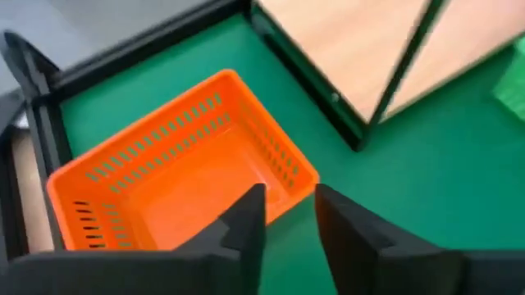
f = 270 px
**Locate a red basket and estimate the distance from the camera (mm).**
(181, 188), 231 millimeters

